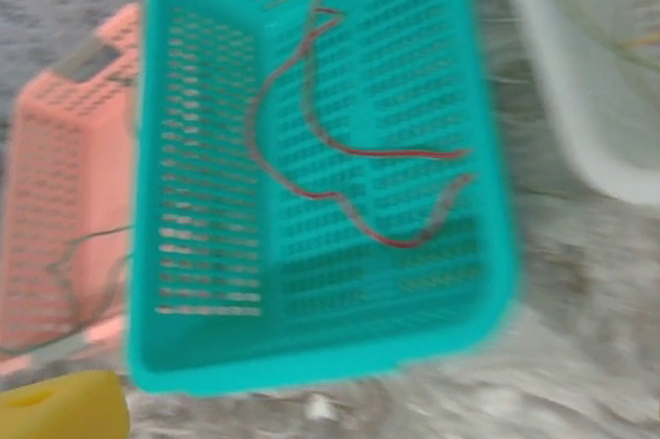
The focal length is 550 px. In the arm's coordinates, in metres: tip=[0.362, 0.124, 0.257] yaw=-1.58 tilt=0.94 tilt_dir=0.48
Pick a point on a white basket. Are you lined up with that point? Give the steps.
White basket: at (632, 151)
Where the gripper would land if lowered vertically: (648, 383)
Error right in the picture ≈ 0.022 m, ignoring height (the point only appears left of the landing spot because of the viewpoint)
Error up in the picture ≈ 0.096 m
Picture right, in the arm's axes = (cos(yaw), sin(yaw)) = (cos(-1.58), sin(-1.58)) = (-0.009, -1.000)
Picture up, in the arm's axes = (-sin(yaw), cos(yaw)) = (1.000, -0.009)
Move = error right × picture right + error up × picture up = 0.022 × (-0.009, -1.000) + 0.096 × (1.000, -0.009) = (0.096, -0.023) m
Target = tip + move = (0.362, 0.124) + (0.096, -0.023) = (0.458, 0.101) m
Length of the move = √(0.096² + (-0.023)²) = 0.099 m
Lined up (within 0.02 m)? 0.099 ≥ 0.02, so no
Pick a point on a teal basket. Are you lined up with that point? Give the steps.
Teal basket: at (262, 290)
Where the gripper would land if lowered vertically: (648, 383)
Error right in the picture ≈ -0.262 m
Error up in the picture ≈ 0.073 m
Picture right, in the arm's axes = (cos(yaw), sin(yaw)) = (cos(-1.58), sin(-1.58)) = (-0.009, -1.000)
Picture up, in the arm's axes = (-sin(yaw), cos(yaw)) = (1.000, -0.009)
Move = error right × picture right + error up × picture up = -0.262 × (-0.009, -1.000) + 0.073 × (1.000, -0.009) = (0.075, 0.261) m
Target = tip + move = (0.362, 0.124) + (0.075, 0.261) = (0.437, 0.385) m
Length of the move = √(0.075² + 0.261²) = 0.272 m
Lined up (within 0.02 m)? 0.272 ≥ 0.02, so no
